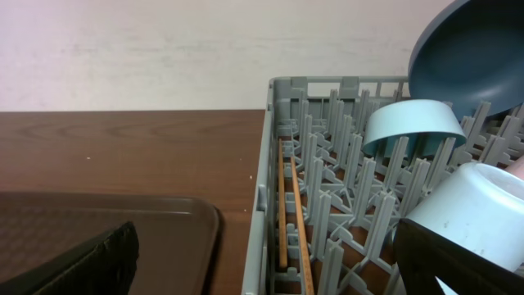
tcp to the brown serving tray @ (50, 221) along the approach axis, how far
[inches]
7.3 inches
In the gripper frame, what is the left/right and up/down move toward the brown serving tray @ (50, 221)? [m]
Left by 0.263 metres, then down by 0.151 metres
